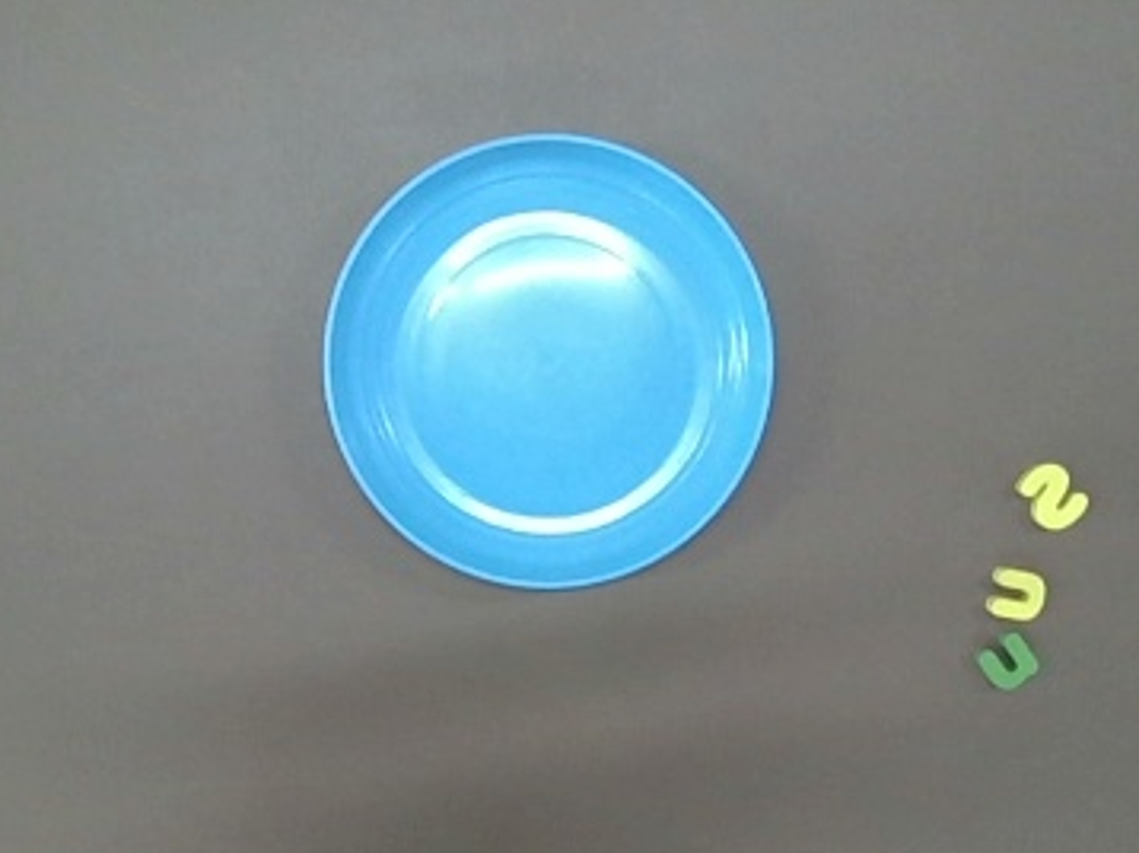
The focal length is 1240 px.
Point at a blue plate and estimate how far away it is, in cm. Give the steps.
Pixel: (548, 326)
Endpoints: (548, 135), (548, 587)
Apparent size = 587 - 135 = 452 px
Physical size ≈ 19.7 cm
Distance from the camera = focal length · physical size / apparent size = 1240 · 19.7 / 452 = 54.0 cm
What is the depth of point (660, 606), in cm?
58.4
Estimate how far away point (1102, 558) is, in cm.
58.5
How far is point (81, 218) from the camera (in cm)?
55.0
